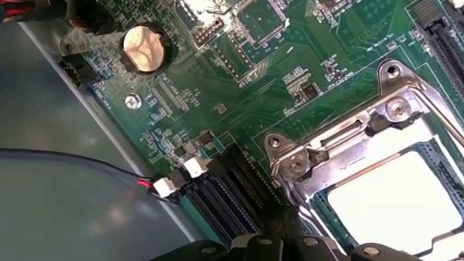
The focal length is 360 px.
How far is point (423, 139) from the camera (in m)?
0.134
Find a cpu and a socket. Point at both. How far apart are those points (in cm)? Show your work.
Cpu: pixel (396, 197), depth ≈ 14.4 cm
Socket: pixel (405, 181), depth ≈ 14.1 cm
Gap in the image plane ≈ 0.7 cm
Depth gap = 14.4 − 14.1 = 0.3 cm
Total distance = √(gap in the image plane² + depth gap²) = √(0.7² + 0.3²) = 0.8 cm
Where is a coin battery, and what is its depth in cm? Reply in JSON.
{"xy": [141, 48], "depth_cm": 15.5}
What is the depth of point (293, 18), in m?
0.139
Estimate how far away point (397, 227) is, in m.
0.148
